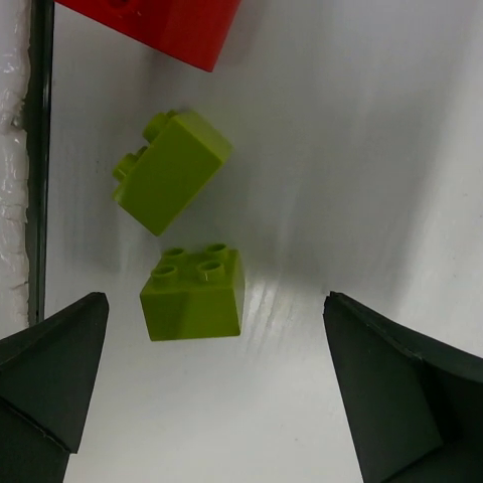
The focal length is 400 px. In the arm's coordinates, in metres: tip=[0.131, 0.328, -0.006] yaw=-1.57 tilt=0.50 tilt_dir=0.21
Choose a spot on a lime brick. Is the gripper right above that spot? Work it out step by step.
Lime brick: pixel (192, 292)
Where the gripper would land: (214, 303)
Gap right in the picture ~ -0.004 m
Gap up in the picture ~ 0.013 m
Picture right, in the arm's axes = (cos(yaw), sin(yaw)) = (cos(-1.57), sin(-1.57)) = (0.001, -1.000)
Picture up, in the arm's axes = (-sin(yaw), cos(yaw)) = (1.000, 0.001)
Move = gap right * picture right + gap up * picture up = -0.004 * (0.001, -1.000) + 0.013 * (1.000, 0.001) = (0.013, 0.004) m
Target = tip + move = (0.131, 0.328) + (0.013, 0.004) = (0.144, 0.332) m
Distance to move = sqrt(0.013**2 + 0.004**2) = 0.014 m
Lined up (within 0.02 m)? 0.014 < 0.02, so yes
